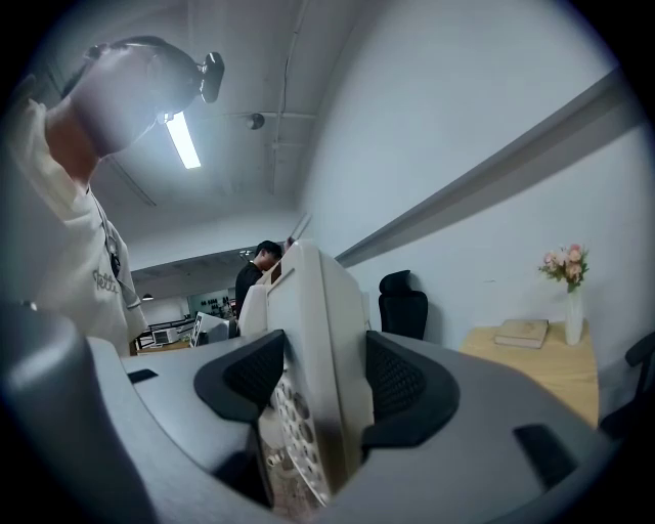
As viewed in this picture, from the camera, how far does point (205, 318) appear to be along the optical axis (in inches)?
7.48

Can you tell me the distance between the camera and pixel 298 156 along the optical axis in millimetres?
2246

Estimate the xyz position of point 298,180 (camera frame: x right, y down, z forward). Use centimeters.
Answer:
(-55.5, -153.8, 281.2)

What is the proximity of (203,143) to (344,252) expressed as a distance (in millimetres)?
2440

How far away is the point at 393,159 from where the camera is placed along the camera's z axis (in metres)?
0.81

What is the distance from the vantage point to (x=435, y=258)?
868 millimetres

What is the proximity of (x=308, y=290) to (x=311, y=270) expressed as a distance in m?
0.01

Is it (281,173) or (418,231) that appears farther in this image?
(281,173)

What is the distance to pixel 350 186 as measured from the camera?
1.31 metres

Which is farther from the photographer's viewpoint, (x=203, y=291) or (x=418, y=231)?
(x=203, y=291)

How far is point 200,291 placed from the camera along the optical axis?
365.2cm

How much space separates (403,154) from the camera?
73.0cm

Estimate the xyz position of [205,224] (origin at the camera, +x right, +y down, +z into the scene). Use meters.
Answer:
(-2.386, -0.680, 2.549)

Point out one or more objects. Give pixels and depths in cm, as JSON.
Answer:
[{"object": "telephone", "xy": [316, 357], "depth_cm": 7.1}]

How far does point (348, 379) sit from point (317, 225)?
2.30m

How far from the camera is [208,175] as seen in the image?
6.890 feet

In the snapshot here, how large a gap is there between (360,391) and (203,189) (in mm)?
3616

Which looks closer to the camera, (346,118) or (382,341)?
(382,341)
